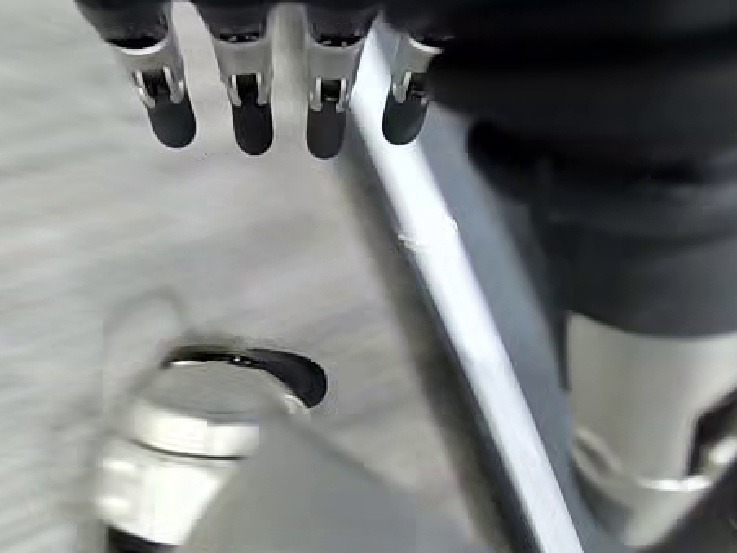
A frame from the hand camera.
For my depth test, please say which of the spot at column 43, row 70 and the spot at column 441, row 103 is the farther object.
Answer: the spot at column 43, row 70
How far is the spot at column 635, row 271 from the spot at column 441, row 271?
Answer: 18.4 in
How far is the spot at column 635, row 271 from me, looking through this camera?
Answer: 2.6 in
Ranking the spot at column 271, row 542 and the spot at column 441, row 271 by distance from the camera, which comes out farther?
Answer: the spot at column 441, row 271
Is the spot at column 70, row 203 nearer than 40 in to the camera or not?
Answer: yes
